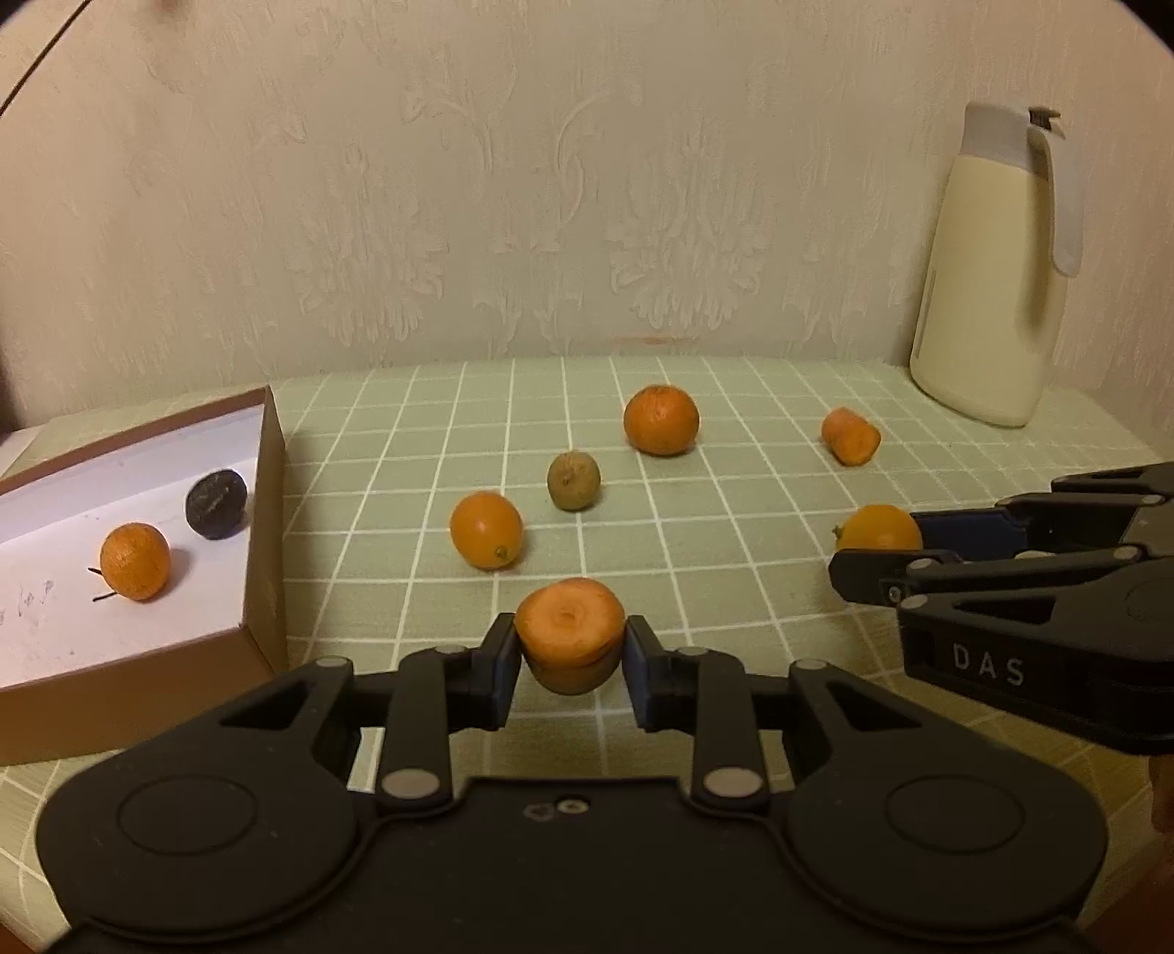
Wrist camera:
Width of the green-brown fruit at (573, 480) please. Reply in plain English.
Width-wise, the green-brown fruit at (573, 480) comes in at 26mm.
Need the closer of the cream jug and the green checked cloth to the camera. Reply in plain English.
Measured from the camera, the closer of the cream jug and the green checked cloth is the green checked cloth.
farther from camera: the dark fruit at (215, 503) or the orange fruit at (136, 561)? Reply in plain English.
Looking at the dark fruit at (215, 503) and the orange fruit at (136, 561), the one further back is the dark fruit.
